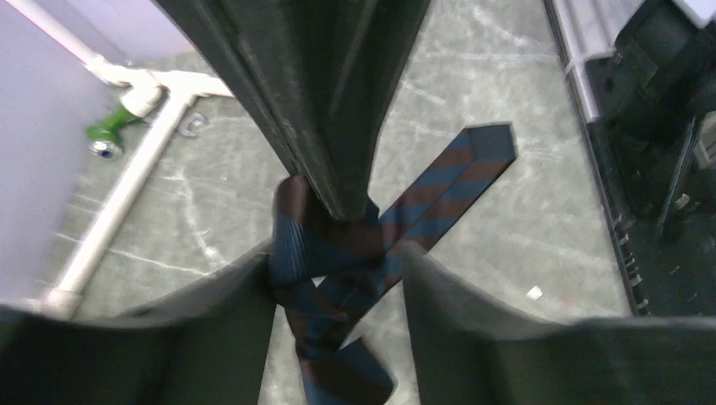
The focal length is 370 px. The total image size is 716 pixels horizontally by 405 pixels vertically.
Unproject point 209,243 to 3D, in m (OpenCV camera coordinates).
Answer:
(-0.184, 0.048, 0.453)

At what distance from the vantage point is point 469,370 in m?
0.054

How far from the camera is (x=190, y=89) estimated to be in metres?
0.547

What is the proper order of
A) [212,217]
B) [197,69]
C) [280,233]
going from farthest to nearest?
[197,69] → [212,217] → [280,233]

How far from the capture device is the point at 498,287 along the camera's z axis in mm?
350

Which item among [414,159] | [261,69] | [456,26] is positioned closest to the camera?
[261,69]

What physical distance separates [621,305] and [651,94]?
0.180 m

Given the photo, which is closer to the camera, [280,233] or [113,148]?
[280,233]

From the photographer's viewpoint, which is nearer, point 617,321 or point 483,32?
point 617,321

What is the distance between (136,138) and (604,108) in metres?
0.634

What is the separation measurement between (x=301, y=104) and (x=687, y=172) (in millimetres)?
406

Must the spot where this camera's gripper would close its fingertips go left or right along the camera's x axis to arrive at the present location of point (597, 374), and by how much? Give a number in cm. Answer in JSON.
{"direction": "right", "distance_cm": 2.7}

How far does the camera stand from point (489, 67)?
18.10 inches

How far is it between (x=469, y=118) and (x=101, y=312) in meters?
0.511

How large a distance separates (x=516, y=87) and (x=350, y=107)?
407 mm

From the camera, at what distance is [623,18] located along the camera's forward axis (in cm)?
43.7

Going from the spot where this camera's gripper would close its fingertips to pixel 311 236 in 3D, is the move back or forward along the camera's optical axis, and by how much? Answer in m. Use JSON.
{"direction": "back", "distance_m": 0.040}

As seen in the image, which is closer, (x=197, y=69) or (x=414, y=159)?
(x=414, y=159)

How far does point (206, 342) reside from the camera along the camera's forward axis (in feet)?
0.219

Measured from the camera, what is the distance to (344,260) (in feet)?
0.372

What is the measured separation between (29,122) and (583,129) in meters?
0.716

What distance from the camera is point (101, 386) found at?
1.76 inches

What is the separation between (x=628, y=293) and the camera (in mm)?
320

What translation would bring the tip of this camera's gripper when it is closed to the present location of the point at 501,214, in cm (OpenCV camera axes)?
(15.7, -0.7, 22.9)

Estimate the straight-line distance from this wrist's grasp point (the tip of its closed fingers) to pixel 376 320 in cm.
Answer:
23.8

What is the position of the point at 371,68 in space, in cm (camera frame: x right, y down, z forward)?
(0.4, -3.8, 10.0)

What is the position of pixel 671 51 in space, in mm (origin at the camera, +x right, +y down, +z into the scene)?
(231, -112, 265)
